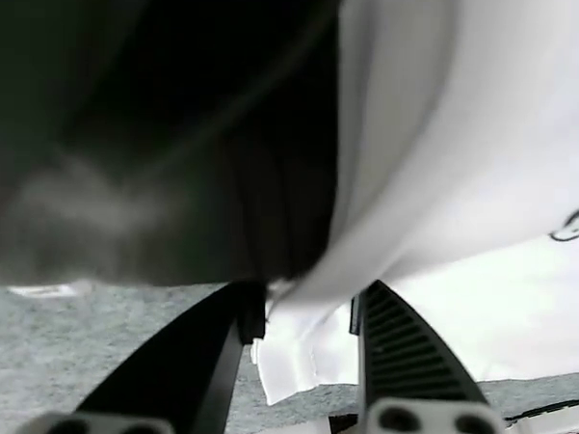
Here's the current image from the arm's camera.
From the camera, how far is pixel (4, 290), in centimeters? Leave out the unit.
10.0

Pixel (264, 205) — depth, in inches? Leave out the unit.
3.8

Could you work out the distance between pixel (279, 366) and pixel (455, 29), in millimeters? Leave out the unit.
129

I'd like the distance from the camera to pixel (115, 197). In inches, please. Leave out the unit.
3.3

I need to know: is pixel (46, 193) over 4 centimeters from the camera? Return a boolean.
True

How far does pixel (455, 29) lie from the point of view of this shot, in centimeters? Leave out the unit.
6.9

